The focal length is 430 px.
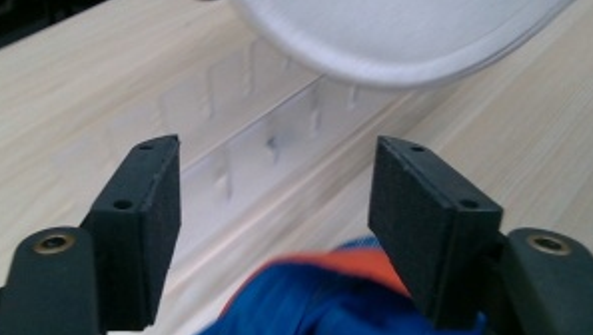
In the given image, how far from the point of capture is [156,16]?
464 mm

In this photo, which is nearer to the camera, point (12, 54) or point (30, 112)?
point (30, 112)

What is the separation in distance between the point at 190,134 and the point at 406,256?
9.06 inches

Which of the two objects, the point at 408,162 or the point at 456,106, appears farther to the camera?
the point at 456,106

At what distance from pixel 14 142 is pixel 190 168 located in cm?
21.4

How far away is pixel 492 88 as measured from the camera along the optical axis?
37.0 cm

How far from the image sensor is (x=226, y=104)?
34.2 cm

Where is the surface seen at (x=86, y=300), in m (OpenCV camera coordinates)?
(-0.029, 0.018, 0.057)

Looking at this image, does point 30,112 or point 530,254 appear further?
point 30,112

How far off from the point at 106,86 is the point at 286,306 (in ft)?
0.924

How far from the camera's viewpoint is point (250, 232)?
0.275 metres

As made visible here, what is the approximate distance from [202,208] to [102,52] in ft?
0.874

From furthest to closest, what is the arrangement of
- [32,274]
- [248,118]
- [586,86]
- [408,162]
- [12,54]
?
1. [12,54]
2. [586,86]
3. [248,118]
4. [408,162]
5. [32,274]

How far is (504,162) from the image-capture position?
31.5cm

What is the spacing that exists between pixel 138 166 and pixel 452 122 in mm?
295

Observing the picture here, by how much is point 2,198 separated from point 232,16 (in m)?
0.286

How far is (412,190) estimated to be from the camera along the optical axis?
93 millimetres

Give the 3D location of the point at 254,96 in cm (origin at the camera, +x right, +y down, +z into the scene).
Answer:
(-3.5, -5.8, 35.6)

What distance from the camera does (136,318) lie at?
0.258 feet

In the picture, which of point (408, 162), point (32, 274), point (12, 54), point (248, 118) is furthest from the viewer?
point (12, 54)

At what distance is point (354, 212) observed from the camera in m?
0.286

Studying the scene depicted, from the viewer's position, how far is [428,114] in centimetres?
34.9

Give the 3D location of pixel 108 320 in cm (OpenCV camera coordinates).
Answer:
(-3.5, 2.9, 7.8)
